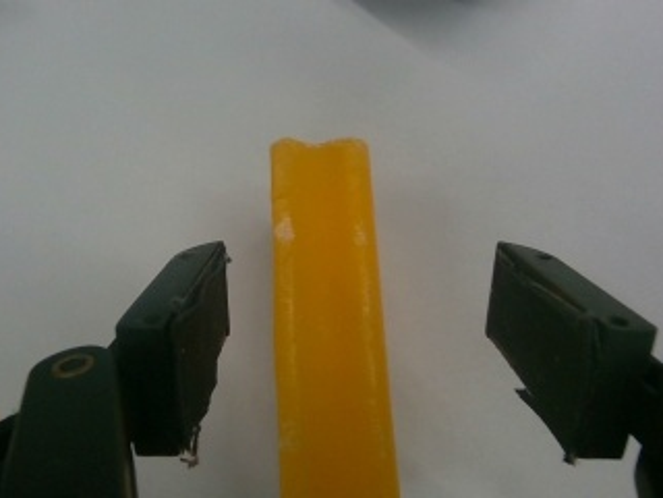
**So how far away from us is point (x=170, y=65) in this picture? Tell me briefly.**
The camera sees point (x=170, y=65) at a depth of 0.209m.

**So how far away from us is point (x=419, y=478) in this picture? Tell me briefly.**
The camera sees point (x=419, y=478) at a depth of 0.167m.

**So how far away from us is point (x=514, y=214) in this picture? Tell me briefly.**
The camera sees point (x=514, y=214) at a depth of 0.194m.

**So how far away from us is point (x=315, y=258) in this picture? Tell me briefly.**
The camera sees point (x=315, y=258) at a depth of 0.115m.

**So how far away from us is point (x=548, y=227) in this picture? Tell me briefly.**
The camera sees point (x=548, y=227) at a depth of 0.193m.

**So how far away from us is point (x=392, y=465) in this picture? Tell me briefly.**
The camera sees point (x=392, y=465) at a depth of 0.104m.

